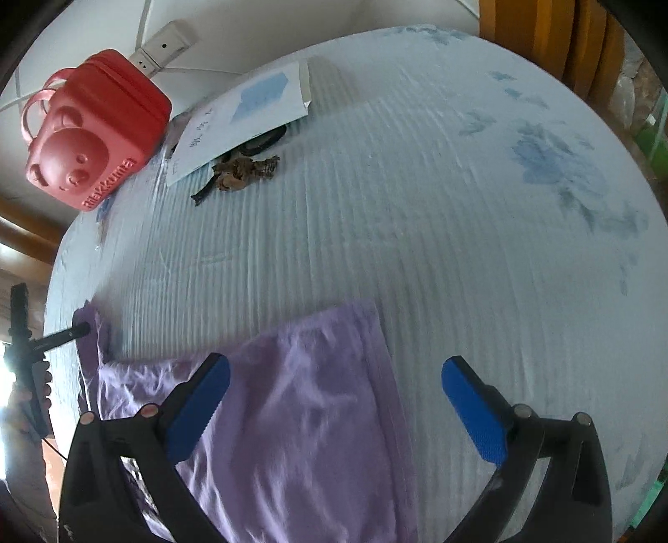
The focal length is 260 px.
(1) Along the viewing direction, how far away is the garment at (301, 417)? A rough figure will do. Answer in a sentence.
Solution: In camera coordinates, the garment at (301, 417) has a depth of 0.15 metres.
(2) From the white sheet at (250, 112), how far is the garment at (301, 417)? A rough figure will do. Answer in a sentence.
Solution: Going straight from the white sheet at (250, 112) to the garment at (301, 417) covers 0.29 metres.
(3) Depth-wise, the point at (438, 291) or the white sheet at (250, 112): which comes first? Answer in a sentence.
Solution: From the camera's viewpoint, the closer of the point at (438, 291) and the white sheet at (250, 112) is the point at (438, 291).
